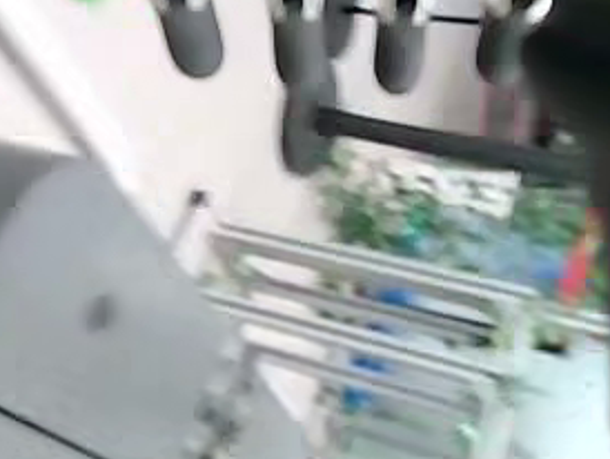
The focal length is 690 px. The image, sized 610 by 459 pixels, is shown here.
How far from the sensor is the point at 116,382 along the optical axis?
43.7 centimetres

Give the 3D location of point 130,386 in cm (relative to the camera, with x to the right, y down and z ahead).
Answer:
(-11.0, 10.0, 45.2)

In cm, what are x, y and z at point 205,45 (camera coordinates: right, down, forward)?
(-2.0, -3.9, 15.5)

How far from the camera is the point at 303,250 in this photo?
1.40 m

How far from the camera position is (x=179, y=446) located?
1.748 feet

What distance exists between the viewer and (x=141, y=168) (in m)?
1.18

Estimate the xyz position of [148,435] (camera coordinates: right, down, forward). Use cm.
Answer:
(-10.7, 14.2, 48.5)

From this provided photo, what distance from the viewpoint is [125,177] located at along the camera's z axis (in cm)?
107.1

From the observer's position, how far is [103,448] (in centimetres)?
43.6

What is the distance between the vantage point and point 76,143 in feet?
3.28

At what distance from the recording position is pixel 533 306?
1.18 meters

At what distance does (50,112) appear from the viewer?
948mm
